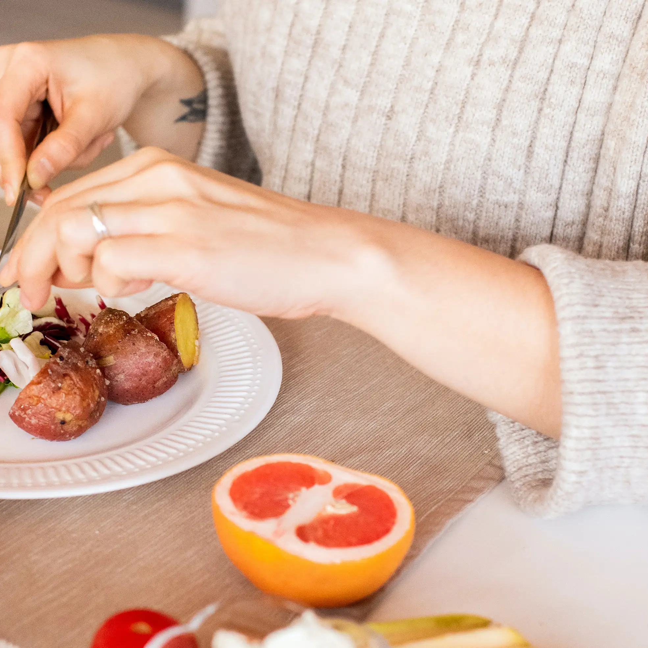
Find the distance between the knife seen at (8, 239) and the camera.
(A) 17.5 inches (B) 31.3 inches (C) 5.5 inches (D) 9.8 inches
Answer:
(B) 31.3 inches
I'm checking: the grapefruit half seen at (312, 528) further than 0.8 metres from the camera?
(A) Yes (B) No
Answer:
(B) No
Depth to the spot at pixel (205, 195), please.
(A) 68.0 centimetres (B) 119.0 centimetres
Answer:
(A) 68.0 centimetres
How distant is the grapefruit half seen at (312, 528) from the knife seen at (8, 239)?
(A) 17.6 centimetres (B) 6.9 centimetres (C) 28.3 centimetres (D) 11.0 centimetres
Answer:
(C) 28.3 centimetres
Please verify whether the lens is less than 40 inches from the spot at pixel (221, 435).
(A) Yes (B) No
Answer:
(A) Yes
